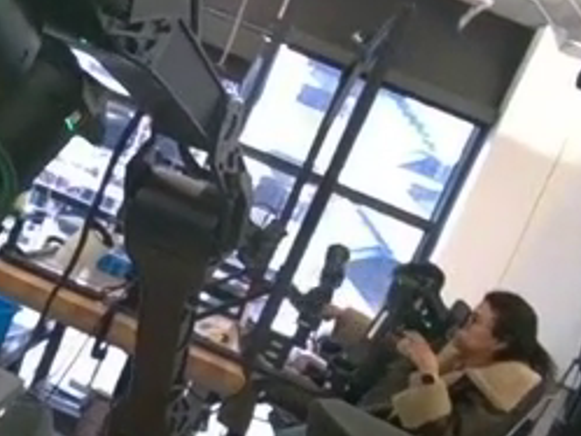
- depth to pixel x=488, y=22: 4.62m
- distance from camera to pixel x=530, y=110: 4.55m
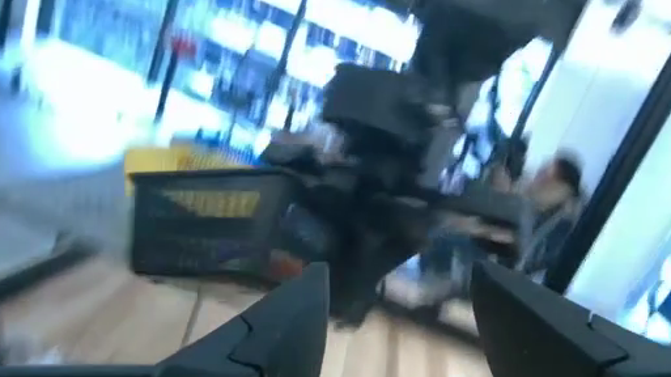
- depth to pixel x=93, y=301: 0.55m
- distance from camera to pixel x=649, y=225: 3.53m
